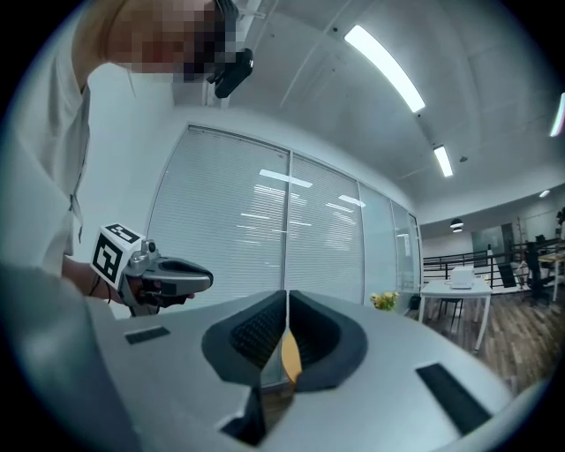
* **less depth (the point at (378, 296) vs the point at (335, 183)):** The point at (378, 296).
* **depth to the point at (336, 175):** 1.59 m.
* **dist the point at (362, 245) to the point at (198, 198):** 1.84 m.
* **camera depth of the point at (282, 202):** 1.20 m.
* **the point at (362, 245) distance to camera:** 1.56 m.
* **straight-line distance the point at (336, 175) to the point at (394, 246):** 1.67 m.
